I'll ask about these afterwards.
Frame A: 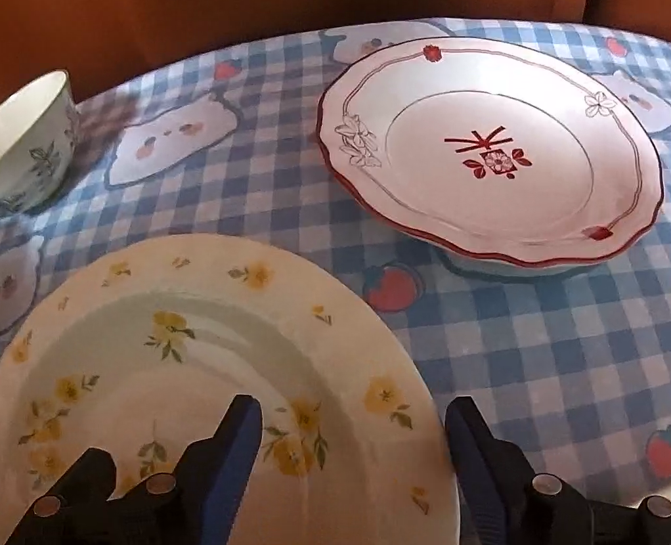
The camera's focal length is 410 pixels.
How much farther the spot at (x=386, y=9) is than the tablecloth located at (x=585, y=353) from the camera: 144 mm.
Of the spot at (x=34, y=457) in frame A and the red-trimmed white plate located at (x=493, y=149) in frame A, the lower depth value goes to the spot at (x=34, y=457) in frame A.
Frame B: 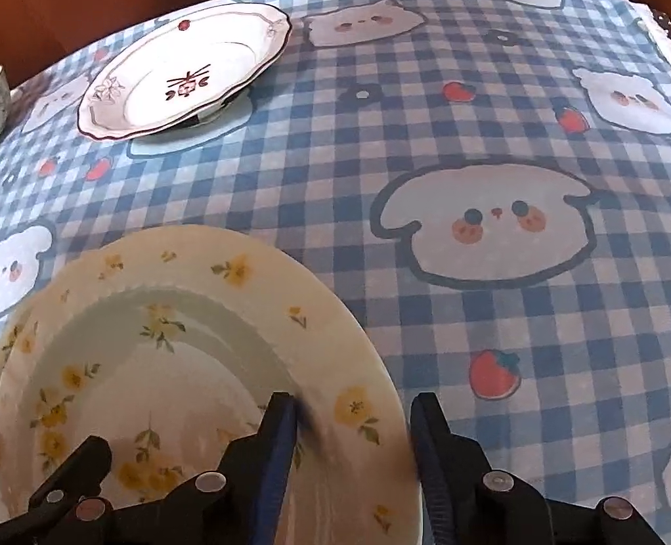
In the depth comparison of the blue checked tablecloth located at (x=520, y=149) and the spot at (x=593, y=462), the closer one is the spot at (x=593, y=462).
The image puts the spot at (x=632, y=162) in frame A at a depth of 159 mm.
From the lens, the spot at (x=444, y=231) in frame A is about 142 mm away.
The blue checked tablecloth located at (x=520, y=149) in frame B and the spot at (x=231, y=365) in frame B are 196 mm apart.
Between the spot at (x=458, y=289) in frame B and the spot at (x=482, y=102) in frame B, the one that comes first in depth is the spot at (x=458, y=289) in frame B.
